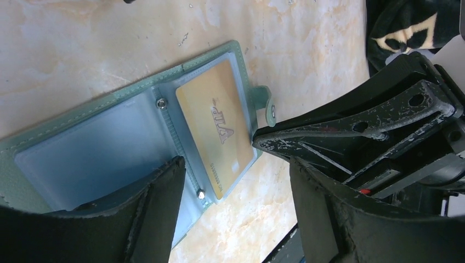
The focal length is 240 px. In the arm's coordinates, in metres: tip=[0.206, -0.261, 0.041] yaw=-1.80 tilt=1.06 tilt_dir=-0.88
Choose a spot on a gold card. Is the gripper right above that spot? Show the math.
Gold card: at (207, 96)
Spot straight below the gripper: (211, 156)
Offset right in the image ≈ -0.004 m
Offset up in the image ≈ 0.041 m
Image right, in the arm's axes = (cos(yaw), sin(yaw)) = (cos(-1.80), sin(-1.80)) = (-0.227, -0.974)
Image up, in the arm's axes = (-sin(yaw), cos(yaw)) = (0.974, -0.227)
Move = offset right × image right + offset up × image up = -0.004 × (-0.227, -0.974) + 0.041 × (0.974, -0.227) = (0.041, -0.005) m
New position = tip + move = (0.206, -0.261) + (0.041, -0.005) = (0.247, -0.266) m
Distance to move = √(0.041² + (-0.005)²) = 0.041 m
Lined up (within 0.02 m)? 0.041 ≥ 0.02, so no
